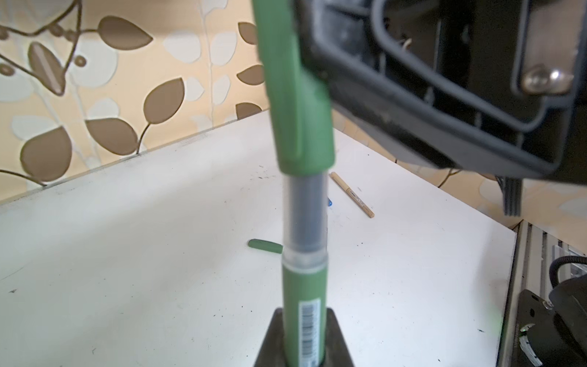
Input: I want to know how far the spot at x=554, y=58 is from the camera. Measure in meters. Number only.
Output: 0.057
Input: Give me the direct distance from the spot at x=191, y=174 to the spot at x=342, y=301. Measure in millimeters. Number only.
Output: 380
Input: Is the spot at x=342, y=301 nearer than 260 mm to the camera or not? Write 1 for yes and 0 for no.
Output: 0
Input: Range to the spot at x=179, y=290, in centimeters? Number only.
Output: 35.5
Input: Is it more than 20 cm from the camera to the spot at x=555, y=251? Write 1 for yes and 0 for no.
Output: 1
